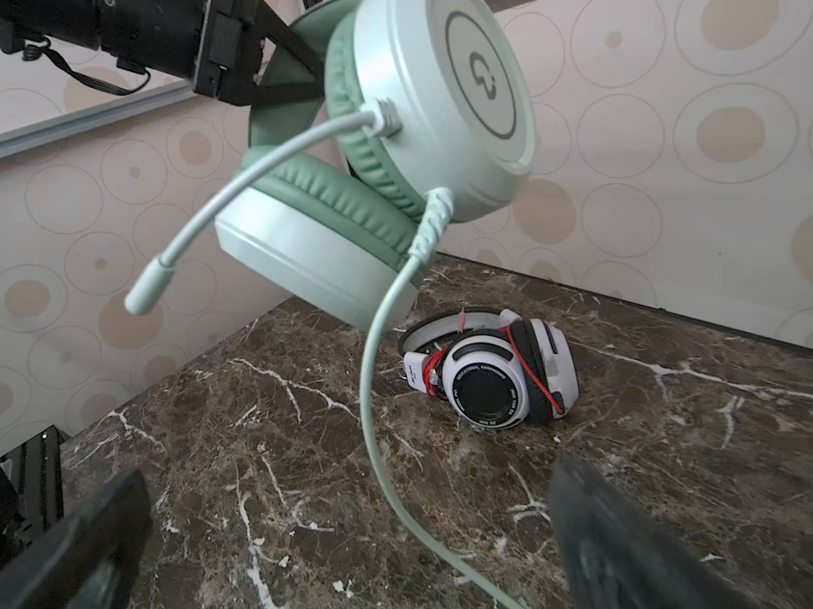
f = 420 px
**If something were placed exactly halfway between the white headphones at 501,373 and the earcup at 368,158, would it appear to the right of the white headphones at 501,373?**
No.

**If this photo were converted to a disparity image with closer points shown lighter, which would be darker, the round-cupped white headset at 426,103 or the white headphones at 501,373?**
The white headphones.

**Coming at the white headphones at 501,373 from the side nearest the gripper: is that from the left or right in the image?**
Left.

